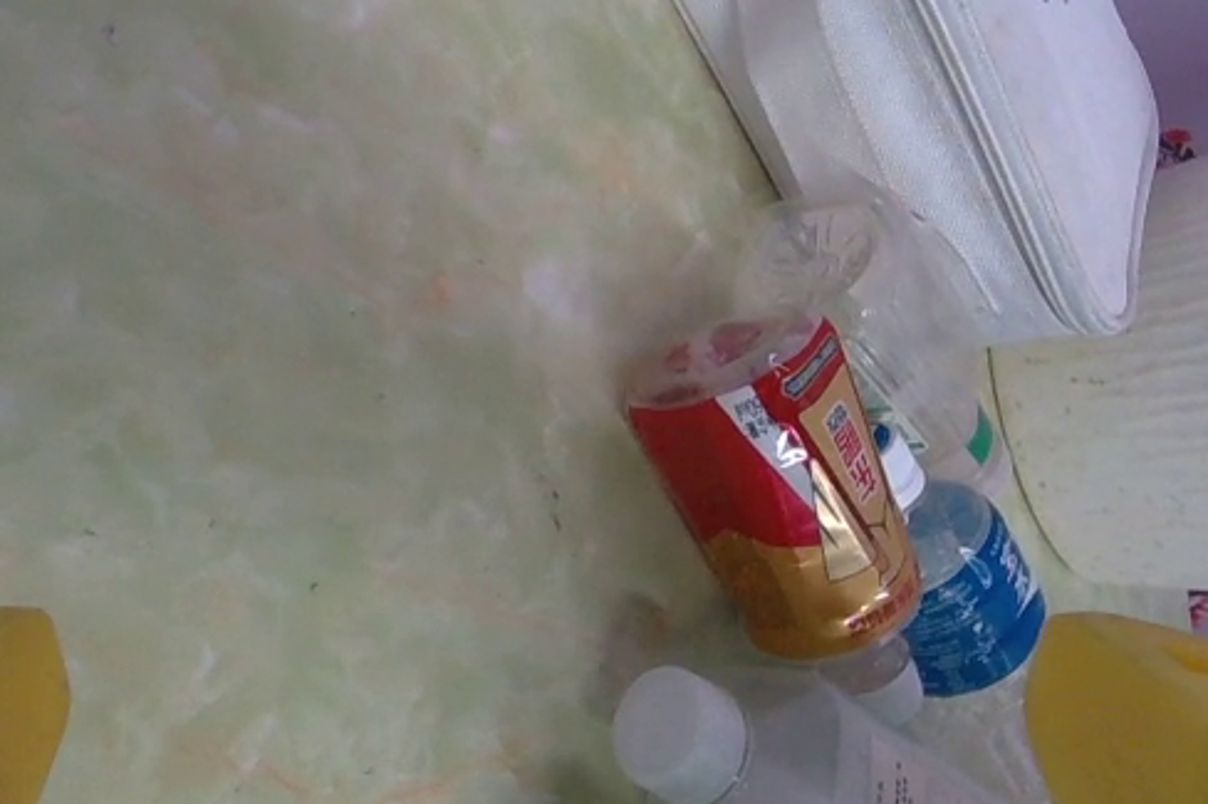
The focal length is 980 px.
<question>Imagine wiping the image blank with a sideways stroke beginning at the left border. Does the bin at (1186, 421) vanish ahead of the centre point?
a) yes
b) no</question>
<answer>b</answer>
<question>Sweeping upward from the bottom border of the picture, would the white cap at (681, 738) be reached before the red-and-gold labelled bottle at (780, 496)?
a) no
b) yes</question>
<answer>b</answer>
